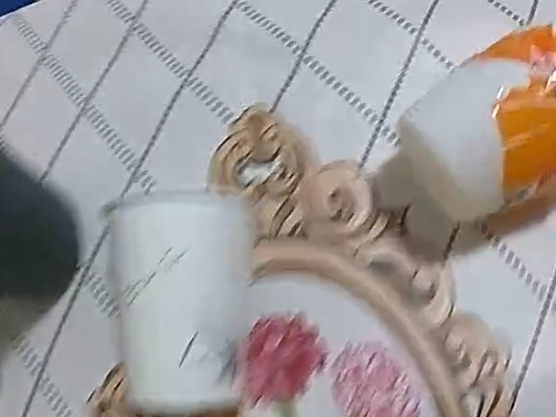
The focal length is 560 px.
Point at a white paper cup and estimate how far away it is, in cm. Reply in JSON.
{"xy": [181, 305], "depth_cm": 21.7}
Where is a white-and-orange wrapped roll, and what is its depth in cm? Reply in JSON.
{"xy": [511, 136], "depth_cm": 20.9}
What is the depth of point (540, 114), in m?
0.21
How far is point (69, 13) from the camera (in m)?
0.32
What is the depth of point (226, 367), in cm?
22.6
